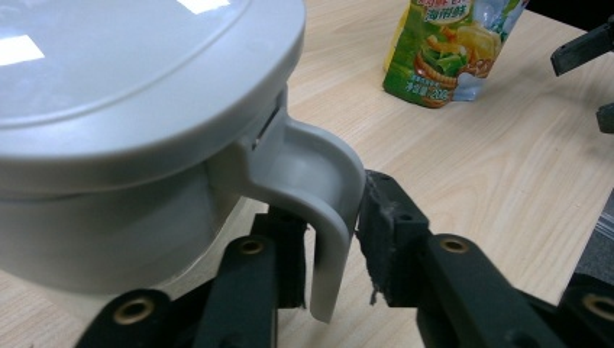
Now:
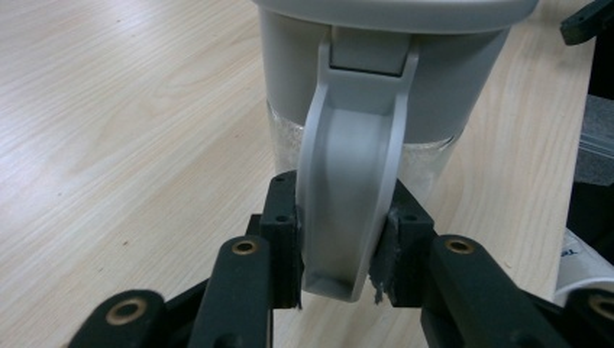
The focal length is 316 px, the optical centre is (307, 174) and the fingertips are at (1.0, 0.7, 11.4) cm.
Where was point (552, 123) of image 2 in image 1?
[564, 212]
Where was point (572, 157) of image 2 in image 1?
[577, 253]
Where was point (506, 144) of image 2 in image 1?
[507, 220]
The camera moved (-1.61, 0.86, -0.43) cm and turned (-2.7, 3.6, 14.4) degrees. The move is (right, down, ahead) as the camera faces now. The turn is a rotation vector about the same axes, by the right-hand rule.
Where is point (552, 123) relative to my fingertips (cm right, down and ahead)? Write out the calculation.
In image 1: (564, 212)
Lens distortion: small
With the camera's turn undone = (564, 212) rotated by (2.7, -3.6, -14.4) degrees = (532, 136)
Parallax in x = 532 − 552 = -20 px
Pixels from centre = 532 − 307 = 225 px
Depth = (focal length × move right − pixels from centre × move ahead) / parallax = (316 × (-1.61) − 225 × (-0.43)) / (-20) = (-508.76 − (-96.75)) / (-20) = -412.01 / (-20) = 20.6 cm
Right of the camera ≈ 16.2 cm
Down from the camera ≈ -3.3 cm
Offset = (right, down, depth) − fingertips = (16.2, -3.3, 20.6) − (1.0, 0.7, 11.4) = (15.2, -4.0, 9.2) cm
Between the fingers? no
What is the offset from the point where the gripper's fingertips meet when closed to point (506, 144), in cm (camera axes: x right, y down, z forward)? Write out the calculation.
In image 1: (507, 220)
Lens distortion: small
With the camera's turn undone = (507, 220) rotated by (2.7, -3.6, -14.4) degrees = (483, 157)
Parallax in x = 483 − 506 = -23 px
Pixels from centre = 483 − 307 = 176 px
Depth = (focal length × move right − pixels from centre × move ahead) / parallax = (316 × (-1.61) − 176 × (-0.43)) / (-23) = (-508.76 − (-75.68)) / (-23) = -433.08 / (-23) = 18.8 cm
Right of the camera ≈ 12.0 cm
Down from the camera ≈ -1.8 cm
Offset = (right, down, depth) − fingertips = (12.0, -1.8, 18.8) − (1.0, 0.7, 11.4) = (11.0, -2.5, 7.4) cm
Between the fingers? no
